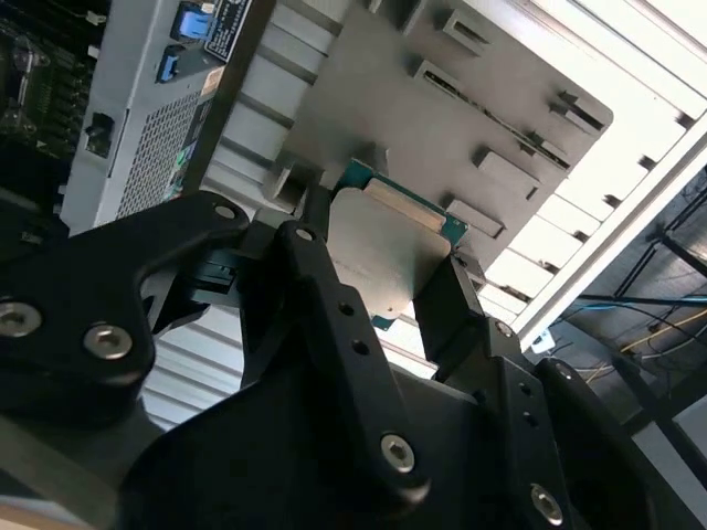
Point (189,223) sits 0.10 meters from the camera.
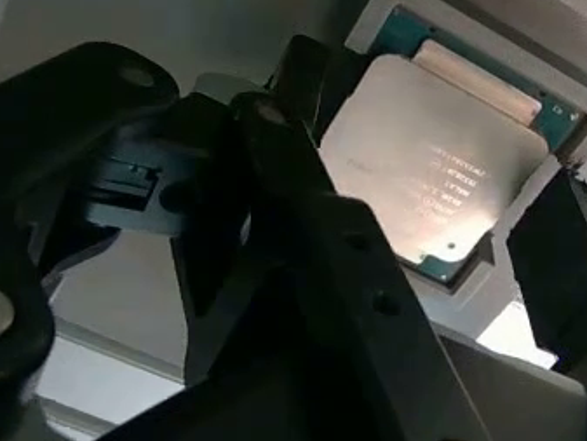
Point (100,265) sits 0.19 meters from the camera.
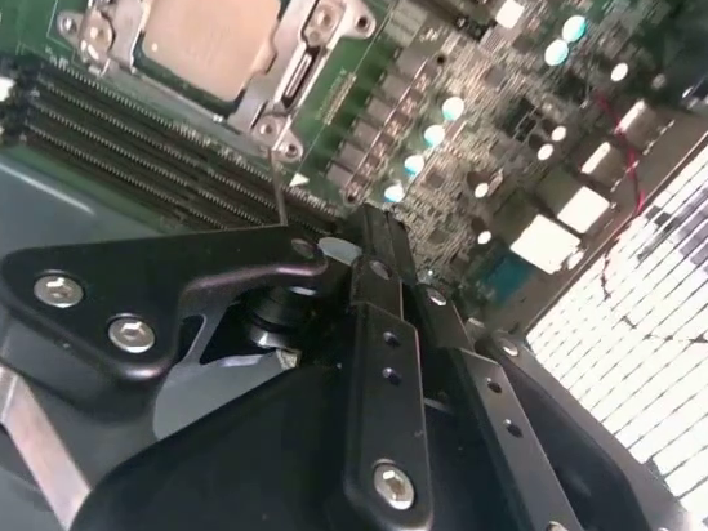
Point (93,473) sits 0.06 meters from the camera.
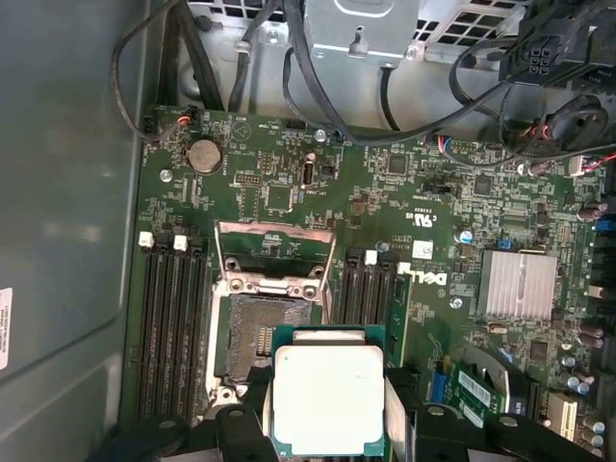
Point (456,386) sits 0.23 meters from the camera.
